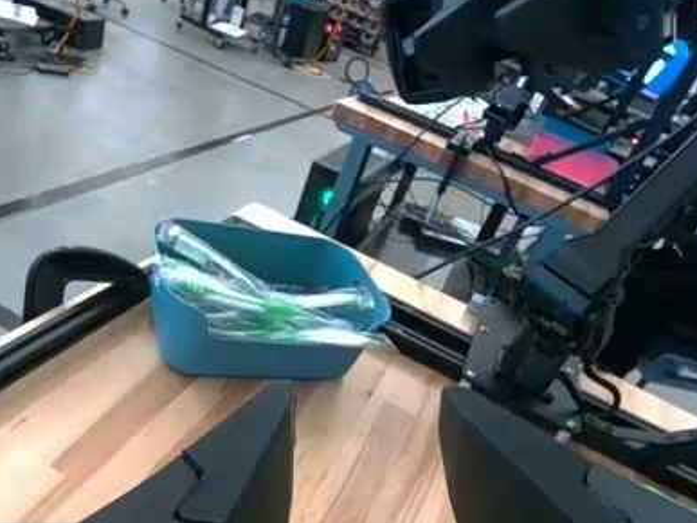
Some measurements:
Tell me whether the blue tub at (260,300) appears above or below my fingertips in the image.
The blue tub at (260,300) appears above the fingertips in the image.
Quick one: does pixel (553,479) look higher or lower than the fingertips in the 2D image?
Pixel (553,479) is lower in the 2D image.
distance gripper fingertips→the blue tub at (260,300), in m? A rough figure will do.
0.40 m, roughly.
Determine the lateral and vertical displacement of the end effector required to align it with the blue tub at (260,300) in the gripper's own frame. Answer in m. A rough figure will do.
You'd move 0.06 m left and 0.10 m down.
